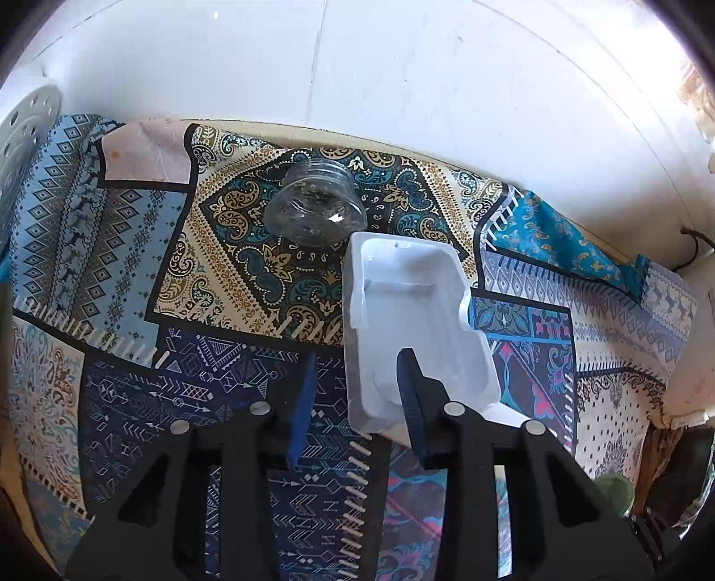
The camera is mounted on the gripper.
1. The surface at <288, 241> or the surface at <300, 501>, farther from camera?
The surface at <288, 241>
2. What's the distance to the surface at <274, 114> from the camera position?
About 14.4 centimeters
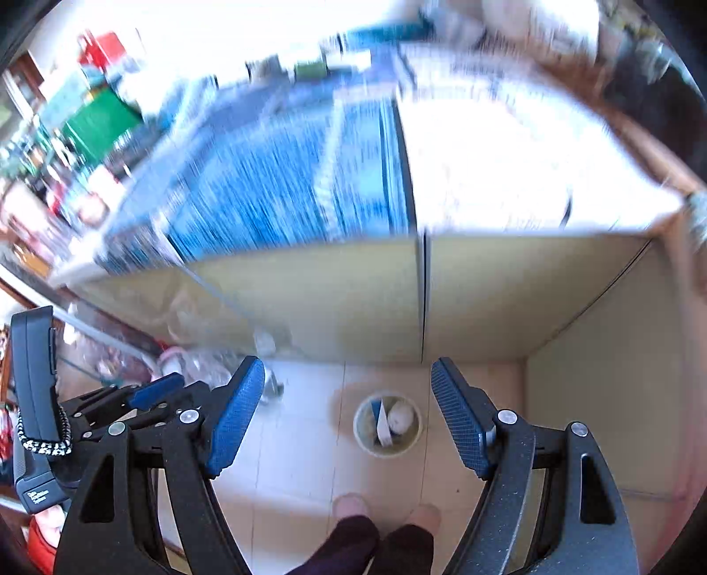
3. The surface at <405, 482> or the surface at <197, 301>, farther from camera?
The surface at <405, 482>
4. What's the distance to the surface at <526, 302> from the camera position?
About 34.5 centimeters
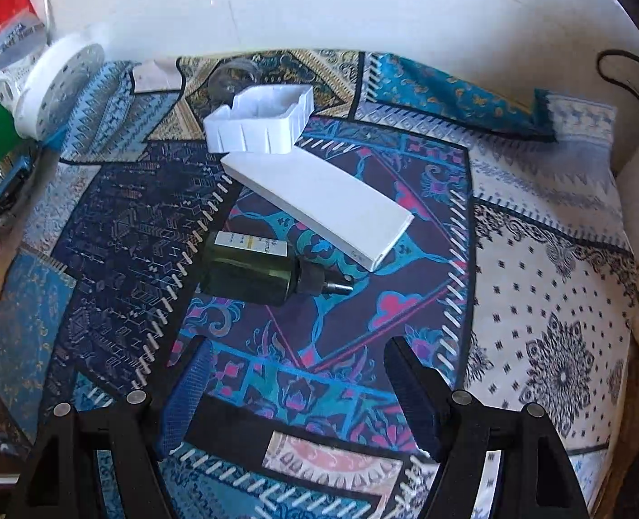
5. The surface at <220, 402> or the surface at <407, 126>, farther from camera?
The surface at <407, 126>
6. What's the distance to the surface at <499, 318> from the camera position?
About 17.2 centimeters
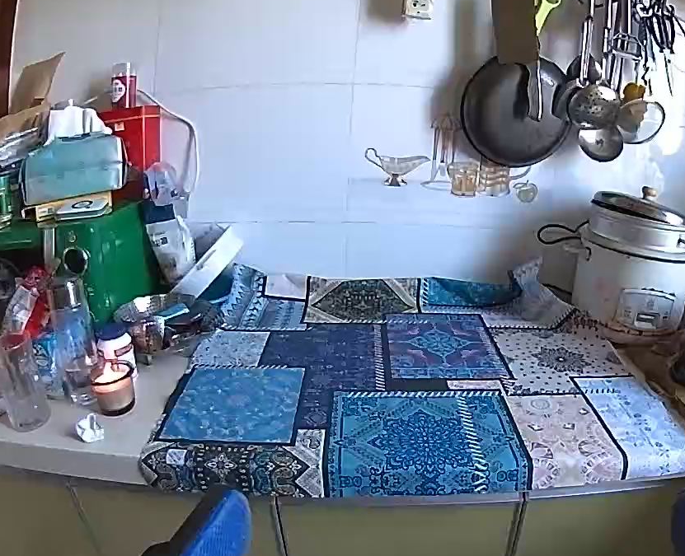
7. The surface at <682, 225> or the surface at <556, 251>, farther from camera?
The surface at <556, 251>
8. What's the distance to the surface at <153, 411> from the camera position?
About 68.7 centimeters
